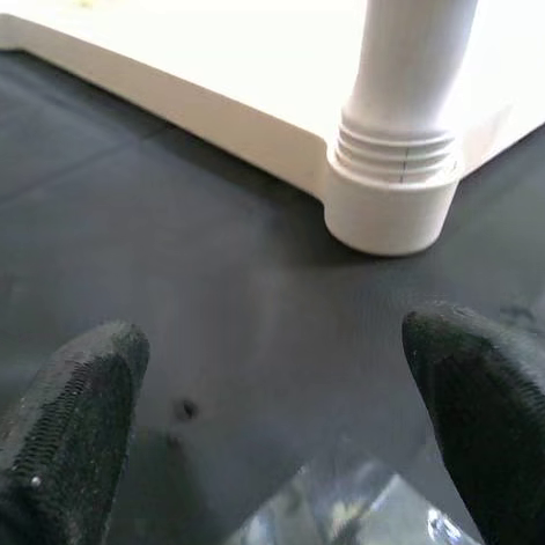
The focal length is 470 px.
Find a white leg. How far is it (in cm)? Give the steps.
Position in the image: (393, 174)
Opposite edges: (342, 119), (457, 130)
Apparent size = √((457 − 342)² + (130 − 119)²) = 116 px
Real size ≈ 3.8 cm
Depth = focal length × real size / apparent size = 470 × 3.8 / 116 = 15.4 cm
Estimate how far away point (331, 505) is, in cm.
11.6
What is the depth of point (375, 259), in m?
0.19
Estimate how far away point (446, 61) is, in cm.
14.0
